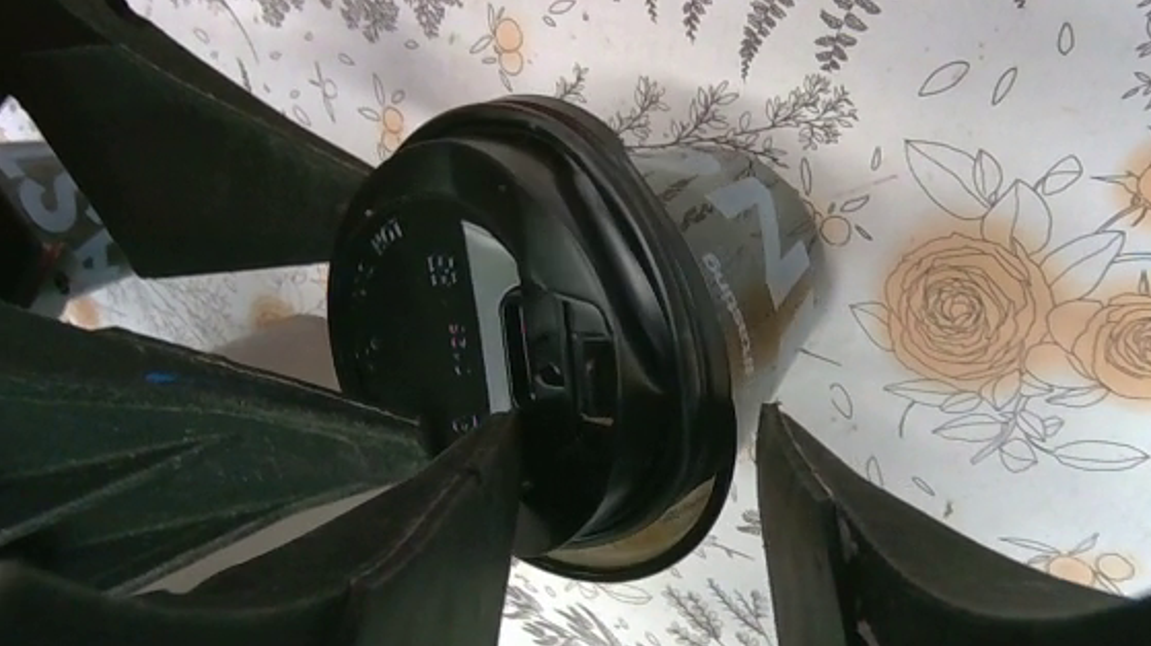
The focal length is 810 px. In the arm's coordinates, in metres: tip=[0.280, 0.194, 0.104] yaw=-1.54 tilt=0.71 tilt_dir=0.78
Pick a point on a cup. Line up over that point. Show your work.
Cup: at (606, 338)
Spot straight below the gripper: (639, 429)
Offset right in the picture ≈ 0.001 m
Offset up in the picture ≈ 0.022 m
Picture right, in the arm's axes = (cos(yaw), sin(yaw)) = (cos(-1.54), sin(-1.54)) = (0.031, -1.000)
Picture up, in the arm's axes = (-sin(yaw), cos(yaw)) = (1.000, 0.031)
Move = offset right × picture right + offset up × picture up = 0.001 × (0.031, -1.000) + 0.022 × (1.000, 0.031) = (0.022, 0.000) m
Target = tip + move = (0.280, 0.194) + (0.022, 0.000) = (0.302, 0.194) m
Distance to move = √(0.022² + 0.000²) = 0.022 m
Already lined up (within 0.02 m)? 0.022 ≥ 0.02, so no
